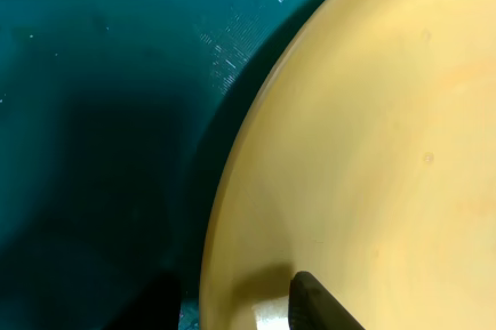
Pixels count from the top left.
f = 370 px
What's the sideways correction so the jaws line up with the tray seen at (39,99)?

Maybe 4.4 centimetres to the left.

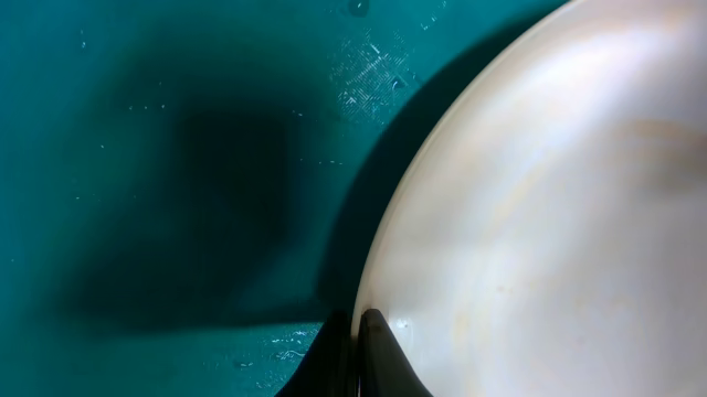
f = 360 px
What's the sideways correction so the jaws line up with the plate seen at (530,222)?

Maybe 5.3 centimetres to the right.

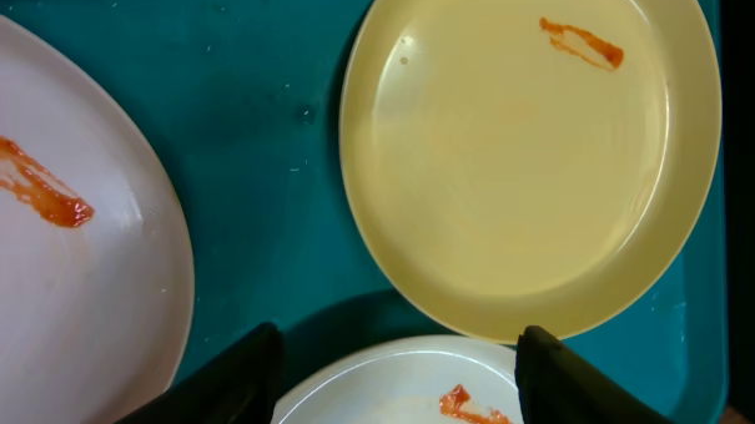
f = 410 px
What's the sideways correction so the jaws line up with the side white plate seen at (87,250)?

Maybe 11.2 centimetres to the left.

